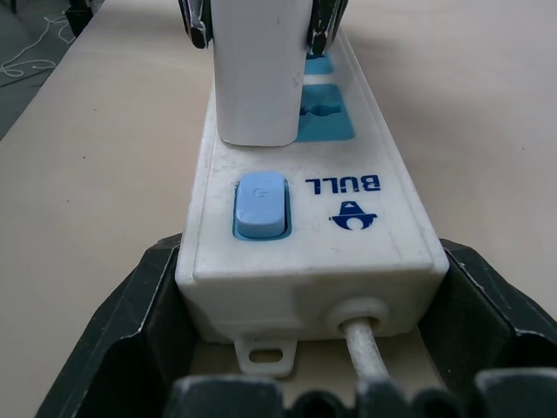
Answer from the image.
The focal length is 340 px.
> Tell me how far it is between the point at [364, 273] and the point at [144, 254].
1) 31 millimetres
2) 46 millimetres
2
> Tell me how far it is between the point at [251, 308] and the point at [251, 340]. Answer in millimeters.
13 millimetres.
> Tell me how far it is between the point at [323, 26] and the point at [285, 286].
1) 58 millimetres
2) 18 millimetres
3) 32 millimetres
1
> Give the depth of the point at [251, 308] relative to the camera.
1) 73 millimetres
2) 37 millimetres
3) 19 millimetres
1
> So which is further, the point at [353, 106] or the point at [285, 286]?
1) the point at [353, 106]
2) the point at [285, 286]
1
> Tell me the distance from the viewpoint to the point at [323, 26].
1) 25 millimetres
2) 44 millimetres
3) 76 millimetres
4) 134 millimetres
3
